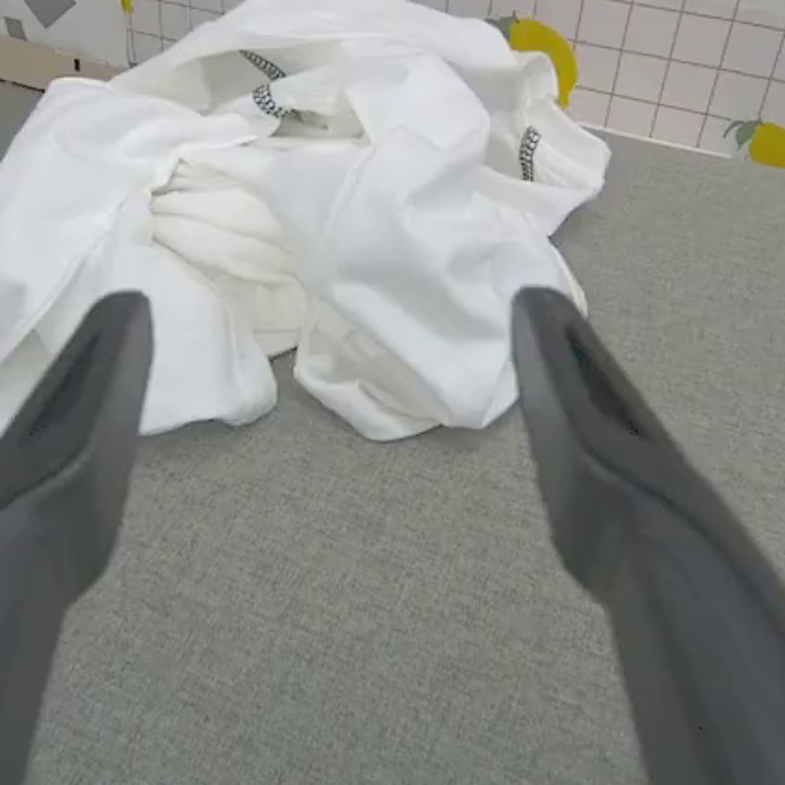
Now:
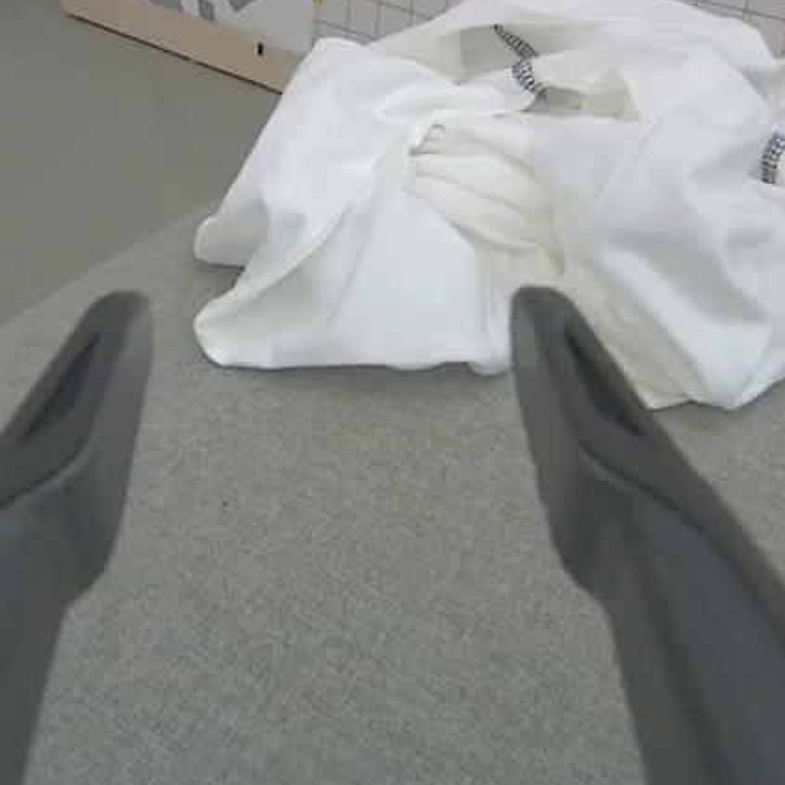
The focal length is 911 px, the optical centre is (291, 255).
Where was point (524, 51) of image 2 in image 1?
[271, 71]
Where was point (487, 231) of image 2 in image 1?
[237, 268]
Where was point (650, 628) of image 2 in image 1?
on the gripper
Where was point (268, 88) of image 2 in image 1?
hidden
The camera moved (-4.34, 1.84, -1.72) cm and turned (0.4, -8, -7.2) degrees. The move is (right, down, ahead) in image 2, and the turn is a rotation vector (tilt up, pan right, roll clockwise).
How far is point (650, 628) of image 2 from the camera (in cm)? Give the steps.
In image 1: it moves with the camera, so can't triangulate
Depth: about 7.7 cm
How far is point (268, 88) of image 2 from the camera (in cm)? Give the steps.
In image 1: hidden, so can't triangulate
Depth: about 142.2 cm
